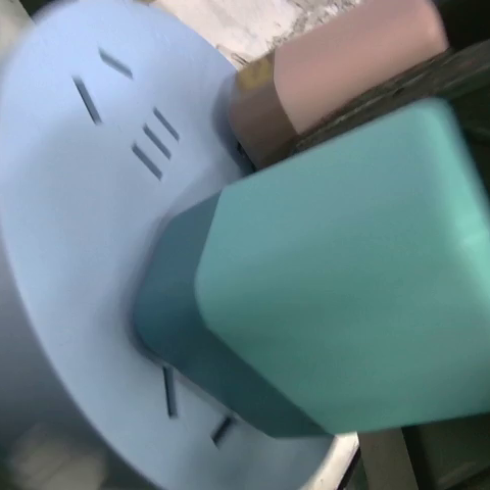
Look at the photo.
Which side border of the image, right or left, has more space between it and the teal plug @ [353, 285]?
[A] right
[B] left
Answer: B
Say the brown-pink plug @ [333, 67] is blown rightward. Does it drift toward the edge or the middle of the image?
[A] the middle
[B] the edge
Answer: B
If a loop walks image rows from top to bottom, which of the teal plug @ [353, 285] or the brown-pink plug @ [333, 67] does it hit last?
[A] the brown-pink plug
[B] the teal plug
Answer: B
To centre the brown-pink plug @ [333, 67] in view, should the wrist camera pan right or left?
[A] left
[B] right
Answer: B
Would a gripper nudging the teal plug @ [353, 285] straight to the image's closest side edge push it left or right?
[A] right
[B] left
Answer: A
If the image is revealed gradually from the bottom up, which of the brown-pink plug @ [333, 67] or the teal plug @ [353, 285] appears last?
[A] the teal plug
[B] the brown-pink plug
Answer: B
